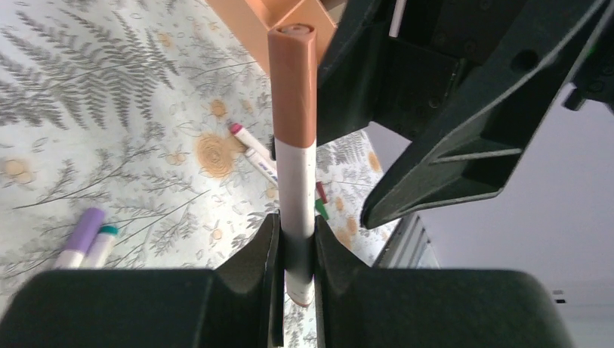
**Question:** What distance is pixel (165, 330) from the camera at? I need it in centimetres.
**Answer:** 3.0 centimeters

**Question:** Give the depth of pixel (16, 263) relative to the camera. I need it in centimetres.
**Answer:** 18.0 centimeters

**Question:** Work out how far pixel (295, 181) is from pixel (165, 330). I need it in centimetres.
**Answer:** 7.1 centimeters

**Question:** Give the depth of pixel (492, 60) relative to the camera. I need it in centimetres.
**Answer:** 11.8 centimeters

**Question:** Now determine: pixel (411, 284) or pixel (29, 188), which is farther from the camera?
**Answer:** pixel (29, 188)

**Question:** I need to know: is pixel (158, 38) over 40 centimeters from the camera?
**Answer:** no

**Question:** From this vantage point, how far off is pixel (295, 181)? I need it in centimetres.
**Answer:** 9.9 centimeters

